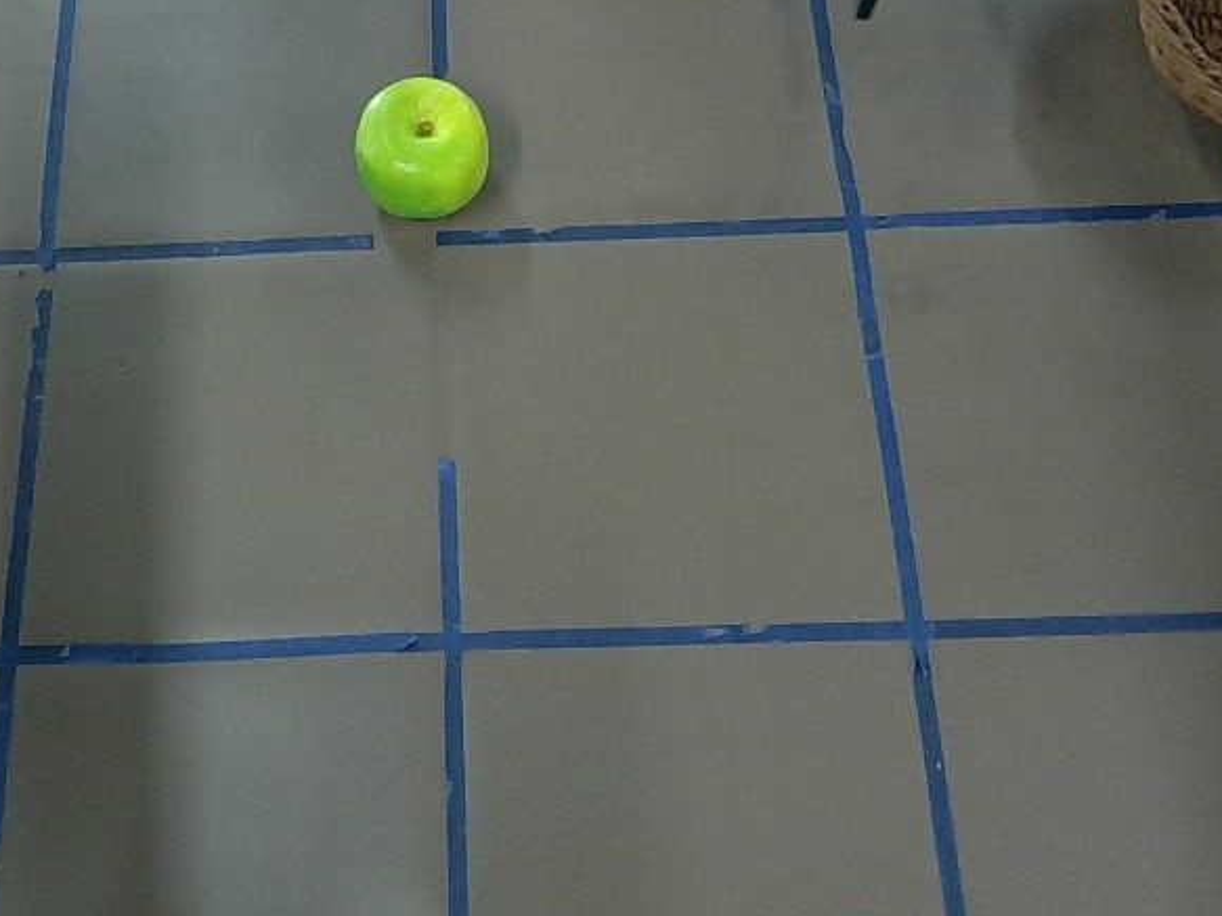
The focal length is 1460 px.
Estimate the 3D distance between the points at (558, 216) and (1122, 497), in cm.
34.9
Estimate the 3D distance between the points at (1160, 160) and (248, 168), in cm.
55.2
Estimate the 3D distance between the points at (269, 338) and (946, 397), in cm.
39.0
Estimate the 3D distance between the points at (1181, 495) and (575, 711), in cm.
35.2
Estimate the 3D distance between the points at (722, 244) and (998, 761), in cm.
31.6
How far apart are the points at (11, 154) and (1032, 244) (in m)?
0.62
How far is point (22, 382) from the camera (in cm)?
86.2
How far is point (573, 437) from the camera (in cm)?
82.9
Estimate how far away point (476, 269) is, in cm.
87.3
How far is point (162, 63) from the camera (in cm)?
94.5
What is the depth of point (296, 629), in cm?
79.2
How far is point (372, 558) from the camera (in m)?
0.80
